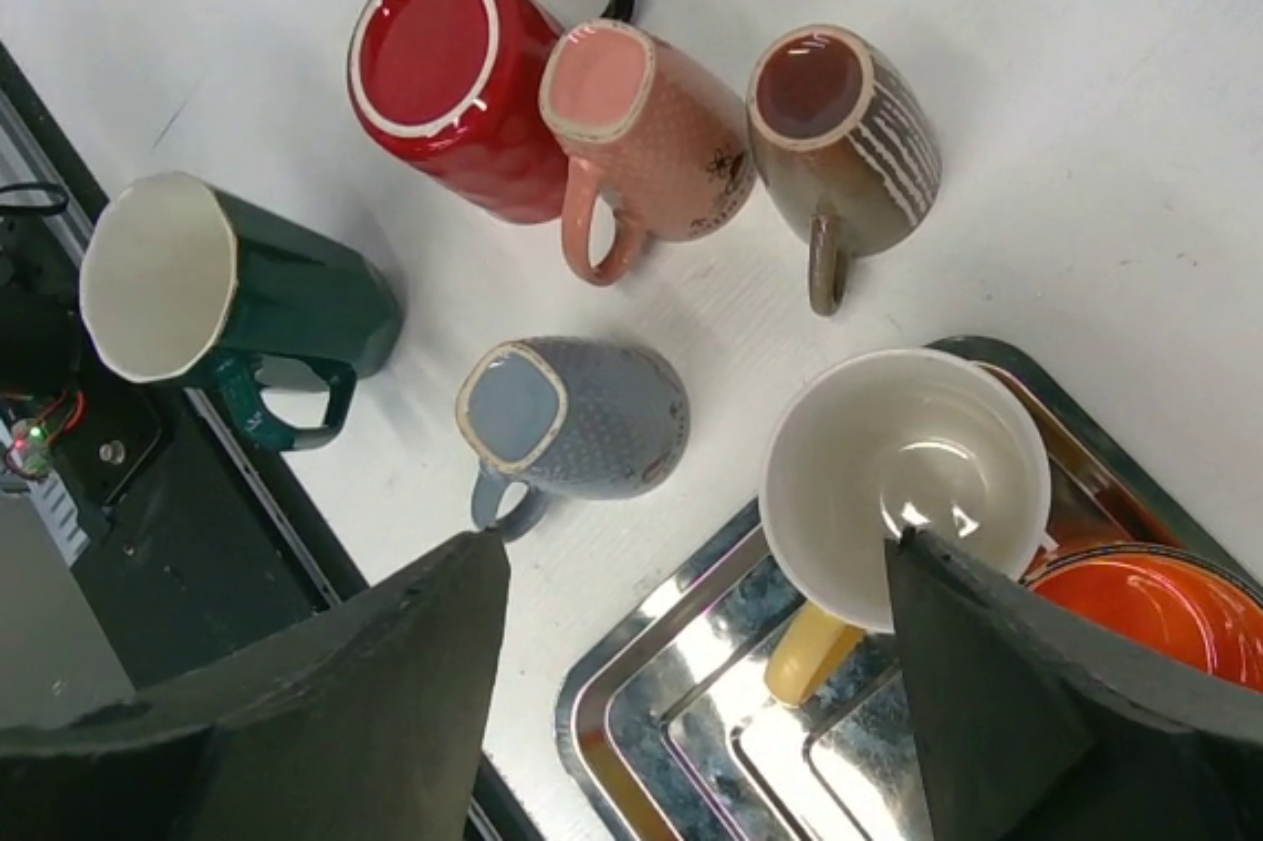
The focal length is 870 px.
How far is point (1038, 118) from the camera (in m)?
0.332
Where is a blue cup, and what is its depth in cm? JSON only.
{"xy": [571, 417], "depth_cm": 30.0}
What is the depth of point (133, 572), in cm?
48.5
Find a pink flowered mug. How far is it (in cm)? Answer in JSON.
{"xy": [649, 129], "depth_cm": 30.2}
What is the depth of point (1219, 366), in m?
0.307
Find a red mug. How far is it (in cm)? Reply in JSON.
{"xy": [447, 56], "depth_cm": 32.6}
